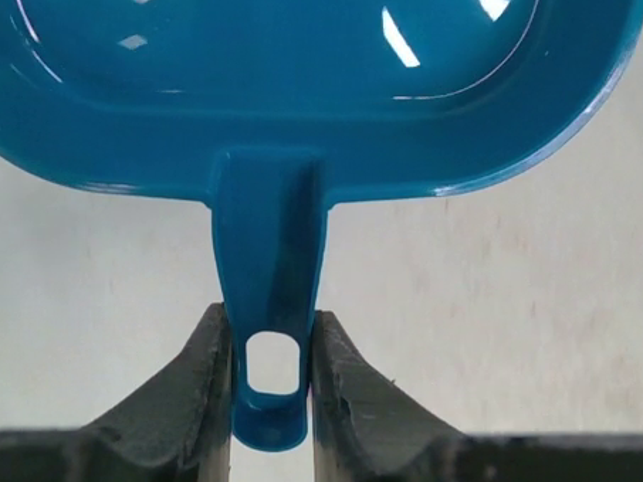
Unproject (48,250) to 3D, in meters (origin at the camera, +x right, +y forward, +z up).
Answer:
(-0.146, 0.318, -0.005)

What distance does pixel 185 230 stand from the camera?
306 millimetres

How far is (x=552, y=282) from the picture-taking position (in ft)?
0.925

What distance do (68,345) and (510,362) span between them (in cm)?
22.7

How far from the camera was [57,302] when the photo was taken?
12.60 inches

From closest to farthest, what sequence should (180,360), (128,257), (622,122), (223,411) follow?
(223,411), (180,360), (622,122), (128,257)

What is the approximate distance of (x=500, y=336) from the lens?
0.942 feet

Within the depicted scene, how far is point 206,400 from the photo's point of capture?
0.286 ft

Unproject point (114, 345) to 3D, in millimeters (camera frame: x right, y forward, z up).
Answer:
(-110, 317, -56)

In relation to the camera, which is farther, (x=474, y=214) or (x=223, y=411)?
(x=474, y=214)

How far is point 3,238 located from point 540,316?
27.8cm

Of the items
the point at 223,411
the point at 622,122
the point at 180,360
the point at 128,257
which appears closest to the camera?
the point at 223,411

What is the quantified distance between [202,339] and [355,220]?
7.28 inches

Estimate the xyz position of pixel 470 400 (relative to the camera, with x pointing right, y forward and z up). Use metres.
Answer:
(0.070, 0.291, -0.076)

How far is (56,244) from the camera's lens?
0.318m

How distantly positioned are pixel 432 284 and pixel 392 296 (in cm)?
2.0

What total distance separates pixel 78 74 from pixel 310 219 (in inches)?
2.09

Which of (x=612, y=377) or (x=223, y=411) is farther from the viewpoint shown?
(x=612, y=377)

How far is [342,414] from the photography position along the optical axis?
0.082 m

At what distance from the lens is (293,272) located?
118 mm

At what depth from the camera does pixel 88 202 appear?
1.028ft

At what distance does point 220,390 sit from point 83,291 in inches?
9.92

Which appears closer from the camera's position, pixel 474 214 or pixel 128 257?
pixel 474 214
